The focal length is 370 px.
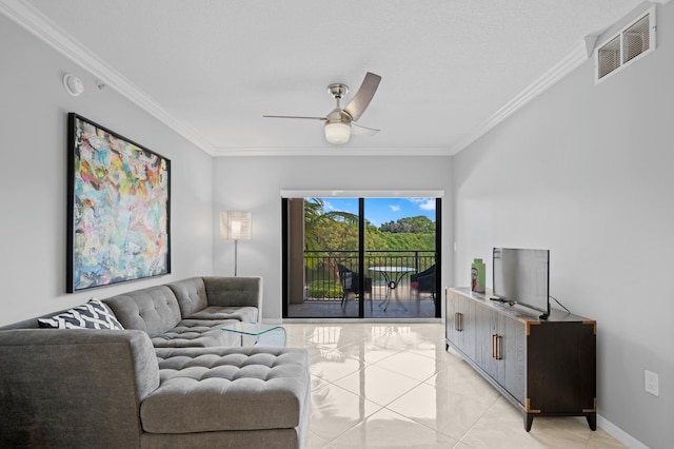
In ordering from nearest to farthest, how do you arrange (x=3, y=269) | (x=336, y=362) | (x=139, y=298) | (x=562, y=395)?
(x=3, y=269)
(x=562, y=395)
(x=139, y=298)
(x=336, y=362)

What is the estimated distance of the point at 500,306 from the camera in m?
3.11

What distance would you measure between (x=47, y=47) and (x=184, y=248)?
254 cm

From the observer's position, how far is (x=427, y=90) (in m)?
3.31

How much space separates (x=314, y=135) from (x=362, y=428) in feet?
11.1

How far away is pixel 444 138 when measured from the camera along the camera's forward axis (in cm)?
493

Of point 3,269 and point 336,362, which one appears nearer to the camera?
point 3,269

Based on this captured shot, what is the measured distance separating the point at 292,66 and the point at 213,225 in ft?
10.8

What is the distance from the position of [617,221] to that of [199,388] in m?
2.61

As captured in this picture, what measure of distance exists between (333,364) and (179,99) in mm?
2985

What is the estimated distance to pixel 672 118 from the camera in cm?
199

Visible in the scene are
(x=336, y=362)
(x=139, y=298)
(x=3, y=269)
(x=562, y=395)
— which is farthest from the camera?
(x=336, y=362)

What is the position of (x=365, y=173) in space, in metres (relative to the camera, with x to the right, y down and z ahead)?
(0.43, -0.76, 5.55)

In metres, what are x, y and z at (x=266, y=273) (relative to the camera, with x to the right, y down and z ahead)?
(-1.04, 0.73, 5.53)

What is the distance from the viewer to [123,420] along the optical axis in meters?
1.71

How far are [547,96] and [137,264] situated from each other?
3.83 metres

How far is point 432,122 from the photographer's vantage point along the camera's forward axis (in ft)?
14.0

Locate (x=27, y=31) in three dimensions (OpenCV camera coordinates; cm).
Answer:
(-184, -115, 222)

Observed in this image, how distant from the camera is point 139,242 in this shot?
11.1 ft

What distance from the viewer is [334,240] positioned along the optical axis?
5730 mm

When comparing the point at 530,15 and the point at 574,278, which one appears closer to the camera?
the point at 530,15

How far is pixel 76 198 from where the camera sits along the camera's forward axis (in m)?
2.57

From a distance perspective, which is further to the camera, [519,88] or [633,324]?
[519,88]
